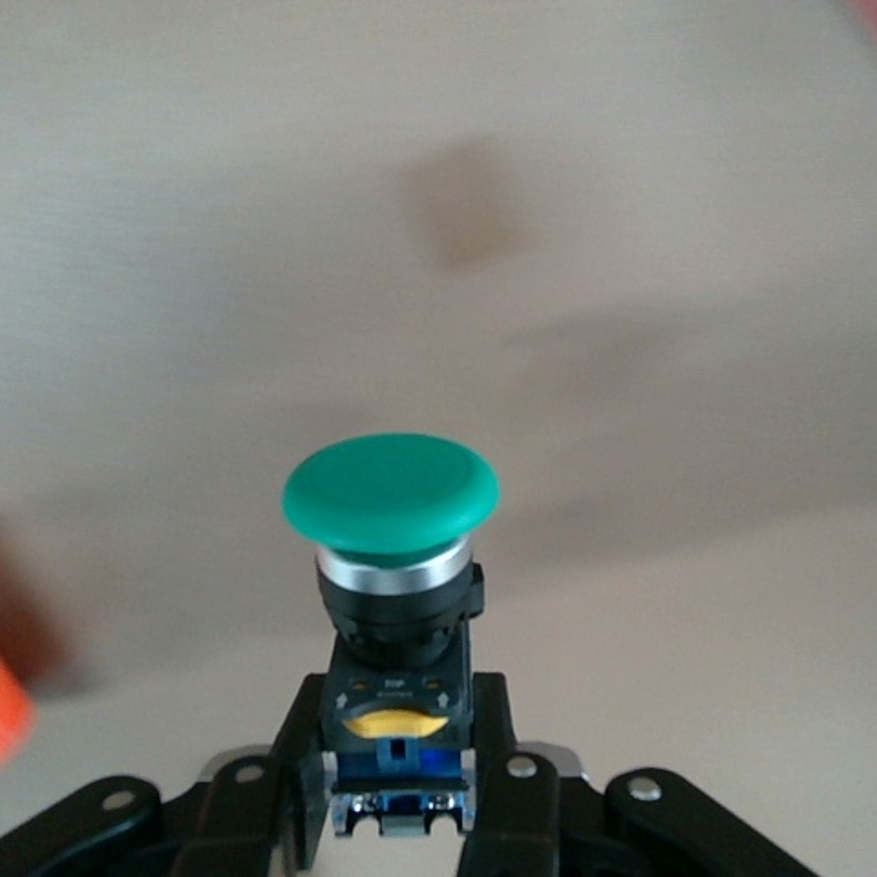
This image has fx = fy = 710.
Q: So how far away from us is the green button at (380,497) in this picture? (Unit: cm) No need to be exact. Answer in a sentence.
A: The z-distance from the camera to the green button at (380,497) is 12 cm.
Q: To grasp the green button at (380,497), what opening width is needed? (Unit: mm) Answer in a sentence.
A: The green button at (380,497) has a width of 38 mm.
